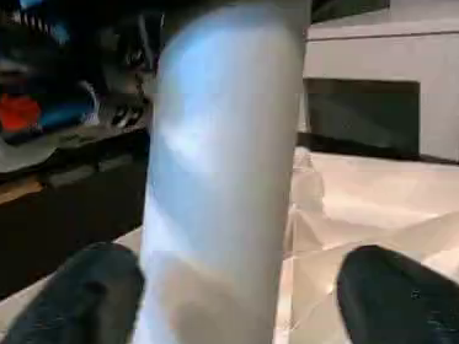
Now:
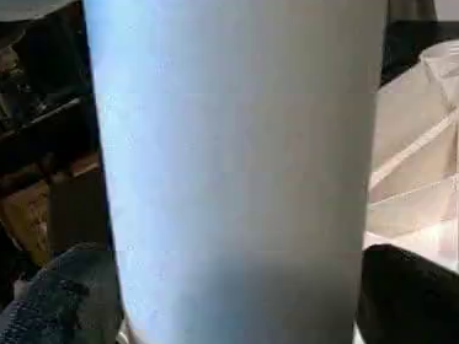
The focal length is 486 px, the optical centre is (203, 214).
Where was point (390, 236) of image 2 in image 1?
hidden
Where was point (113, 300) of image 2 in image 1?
on the gripper
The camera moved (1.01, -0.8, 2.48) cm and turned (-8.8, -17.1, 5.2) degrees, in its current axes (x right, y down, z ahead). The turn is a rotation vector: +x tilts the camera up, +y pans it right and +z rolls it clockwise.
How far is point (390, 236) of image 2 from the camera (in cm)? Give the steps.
In image 1: hidden, so can't triangulate
Estimated depth ≈ 36.9 cm
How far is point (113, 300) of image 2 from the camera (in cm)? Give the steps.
In image 1: it moves with the camera, so can't triangulate
Estimated depth ≈ 8.5 cm
